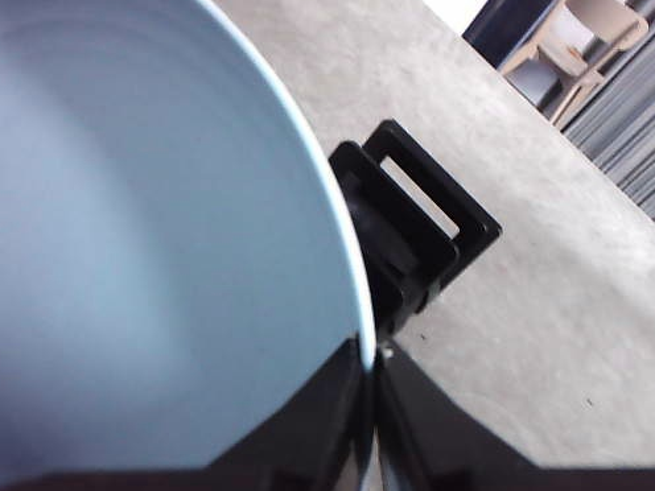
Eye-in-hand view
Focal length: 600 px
Where in the image can you see a blue plate? -> (110, 247)
Could you check if point (287, 151) is closer to the camera than 80 millimetres? (yes/no) -> No
Where in the image do you see a rack, and how far from the camera (in millimeters)? -> (419, 213), 393 millimetres
